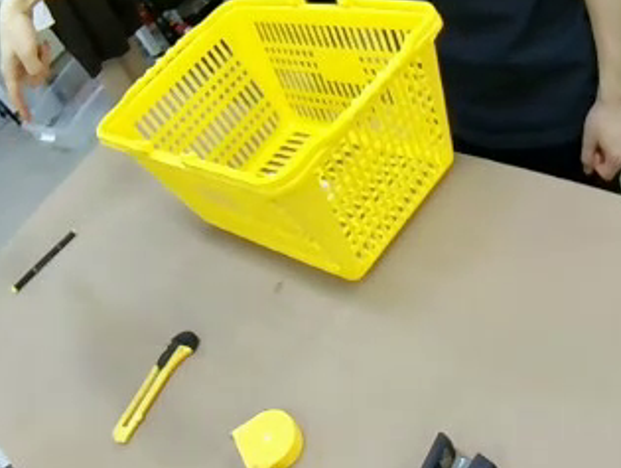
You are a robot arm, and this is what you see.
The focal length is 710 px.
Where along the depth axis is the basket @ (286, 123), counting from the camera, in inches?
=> Roughly 37.8 in.
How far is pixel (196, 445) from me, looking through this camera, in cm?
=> 68.7 cm from the camera.
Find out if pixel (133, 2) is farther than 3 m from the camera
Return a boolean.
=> false
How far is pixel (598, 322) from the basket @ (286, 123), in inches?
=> They're about 20.6 in apart.
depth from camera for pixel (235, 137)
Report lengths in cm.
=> I'd say 92.8 cm.
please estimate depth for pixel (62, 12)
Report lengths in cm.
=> Pixel (62, 12) sits about 223.6 cm away.
